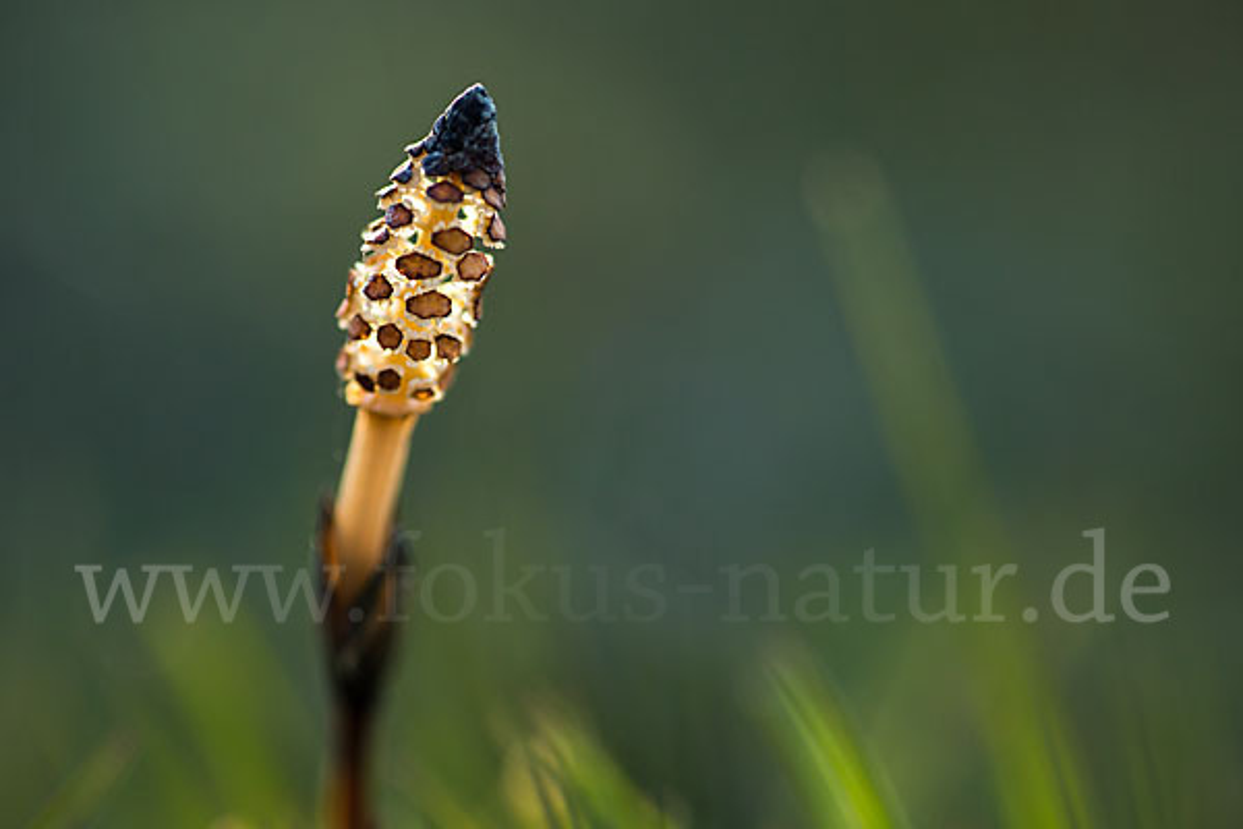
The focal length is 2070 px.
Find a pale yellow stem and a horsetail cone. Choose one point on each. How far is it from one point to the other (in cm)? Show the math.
Pale yellow stem: at (369, 496), depth ≈ 17.3 cm
Horsetail cone: at (423, 264), depth ≈ 16.0 cm
Offset across the image ≈ 1.9 cm
Depth offset = 17.3 − 16.0 = 1.3 cm
Total distance = √(offset across the image² + depth offset²) = √(1.9² + 1.3²) = 2.3 cm
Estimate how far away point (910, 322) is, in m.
0.208
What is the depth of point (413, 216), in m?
0.161
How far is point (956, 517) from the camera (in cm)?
19.2
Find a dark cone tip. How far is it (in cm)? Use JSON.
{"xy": [465, 137], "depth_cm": 16.0}
